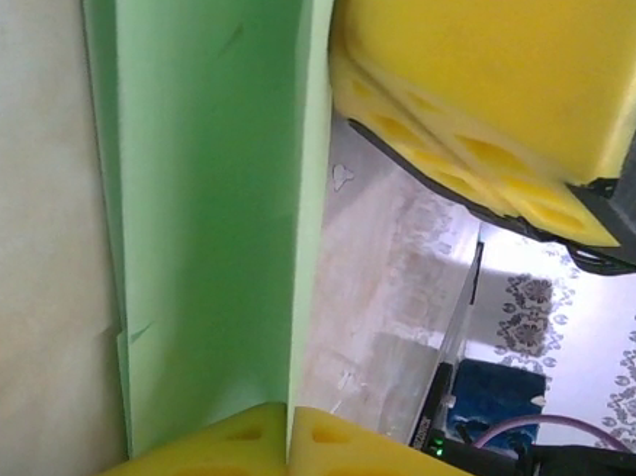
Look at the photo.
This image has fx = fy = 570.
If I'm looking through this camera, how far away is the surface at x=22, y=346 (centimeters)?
5.4 cm, roughly.

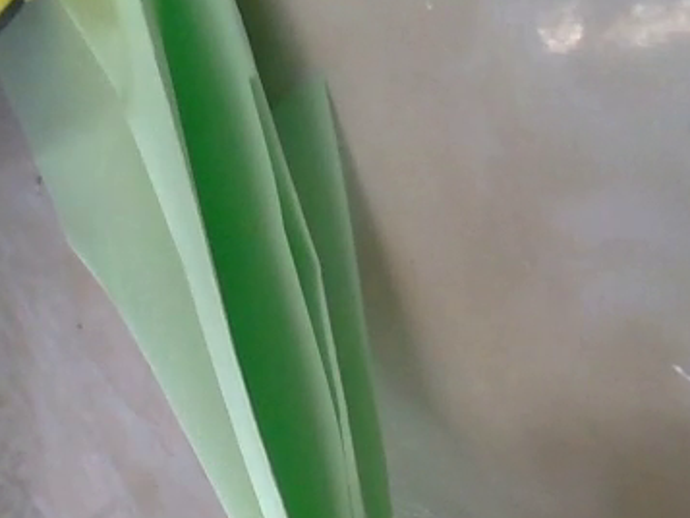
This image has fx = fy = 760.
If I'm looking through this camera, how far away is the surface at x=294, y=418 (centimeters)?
10.5 cm, roughly.

